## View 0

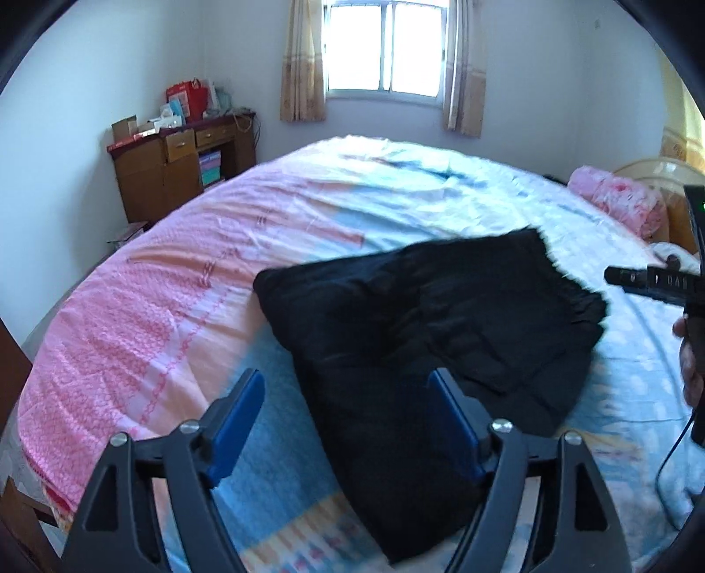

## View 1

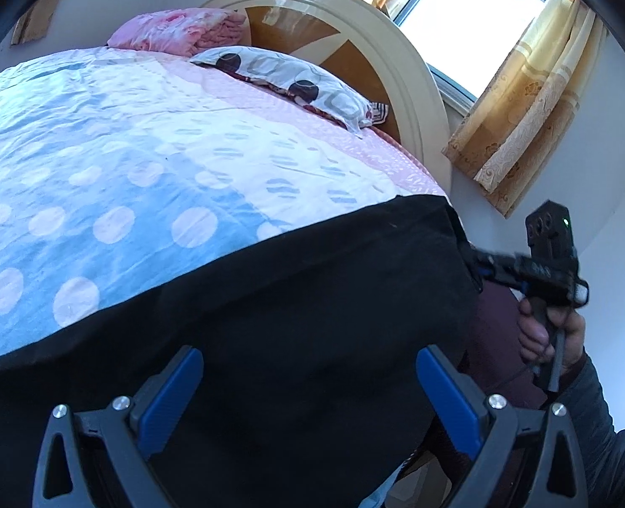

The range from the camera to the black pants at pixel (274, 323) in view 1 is 0.13 meters.
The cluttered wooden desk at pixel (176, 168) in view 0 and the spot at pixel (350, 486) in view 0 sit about 1.74 meters from each other.
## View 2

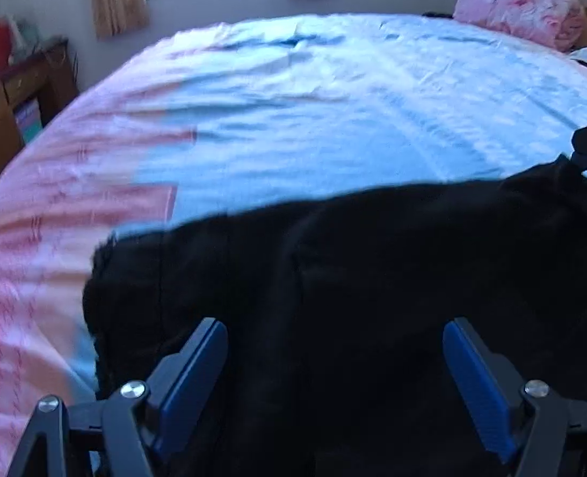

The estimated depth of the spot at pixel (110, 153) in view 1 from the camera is 0.17 meters.
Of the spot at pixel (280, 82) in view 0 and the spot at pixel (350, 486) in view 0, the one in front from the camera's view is the spot at pixel (350, 486) in view 0.
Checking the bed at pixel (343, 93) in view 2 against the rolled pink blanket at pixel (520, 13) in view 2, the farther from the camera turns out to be the rolled pink blanket.
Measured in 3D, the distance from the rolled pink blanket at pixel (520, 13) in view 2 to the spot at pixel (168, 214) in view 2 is 1.45 meters.
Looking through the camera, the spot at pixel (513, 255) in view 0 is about 0.24 meters away.
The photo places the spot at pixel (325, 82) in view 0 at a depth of 1.63 meters.
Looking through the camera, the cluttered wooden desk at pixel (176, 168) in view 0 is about 1.23 meters away.
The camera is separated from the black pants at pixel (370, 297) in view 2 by 0.12 meters.
